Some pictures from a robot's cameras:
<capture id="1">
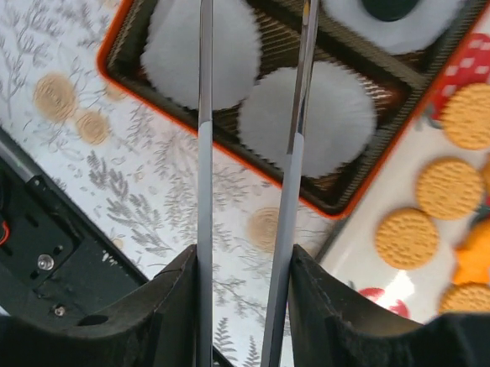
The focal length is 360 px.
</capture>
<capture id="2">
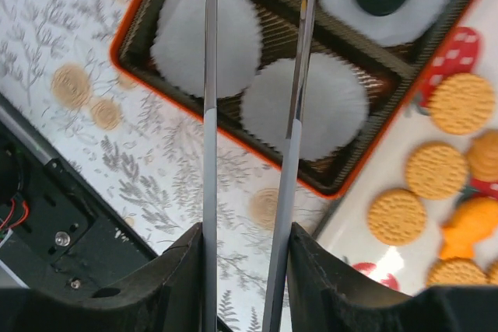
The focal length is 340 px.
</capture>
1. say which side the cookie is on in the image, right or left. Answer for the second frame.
right
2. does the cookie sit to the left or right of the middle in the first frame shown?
right
